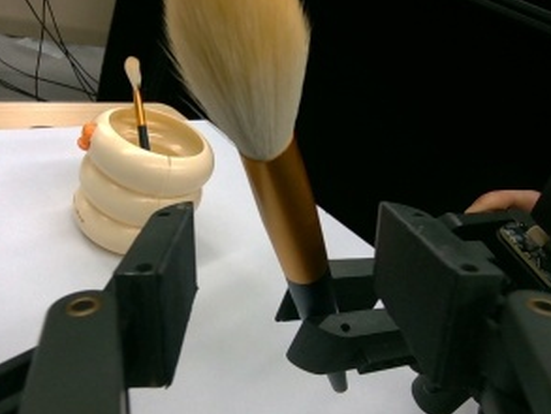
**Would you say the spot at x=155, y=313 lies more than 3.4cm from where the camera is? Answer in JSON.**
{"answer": true}

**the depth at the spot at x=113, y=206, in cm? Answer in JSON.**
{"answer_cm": 29.9}

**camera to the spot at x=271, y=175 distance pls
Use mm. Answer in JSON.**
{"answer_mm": 81}

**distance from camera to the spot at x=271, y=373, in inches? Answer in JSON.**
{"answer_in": 12.0}

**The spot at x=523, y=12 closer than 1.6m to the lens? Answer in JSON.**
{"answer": true}

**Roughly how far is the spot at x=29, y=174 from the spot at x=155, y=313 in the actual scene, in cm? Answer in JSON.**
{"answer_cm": 36.6}

